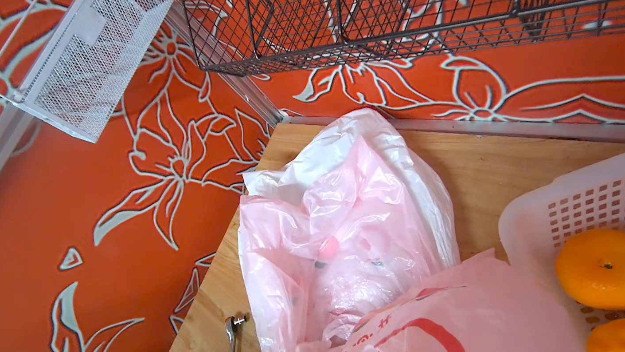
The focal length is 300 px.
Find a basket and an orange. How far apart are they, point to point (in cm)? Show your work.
Basket: at (617, 193), depth ~ 29.1 cm
Orange: at (608, 267), depth ~ 28.7 cm
Difference in the image plane ~ 6.8 cm
Depth difference = 29.1 - 28.7 = 0.4 cm
Distance = sqrt(difference in the image plane**2 + depth difference**2) = sqrt(6.8**2 + 0.4**2) = 6.8 cm
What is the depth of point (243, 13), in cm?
52.3
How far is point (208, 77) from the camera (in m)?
0.689
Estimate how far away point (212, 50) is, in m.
0.658
